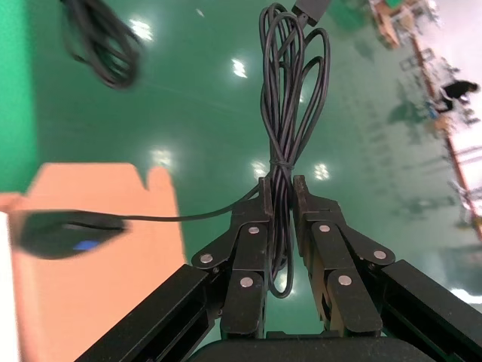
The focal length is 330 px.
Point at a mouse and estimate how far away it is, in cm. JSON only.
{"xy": [61, 234], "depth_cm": 46.7}
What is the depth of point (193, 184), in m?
0.707
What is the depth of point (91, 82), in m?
0.611
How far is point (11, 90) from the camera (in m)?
0.508
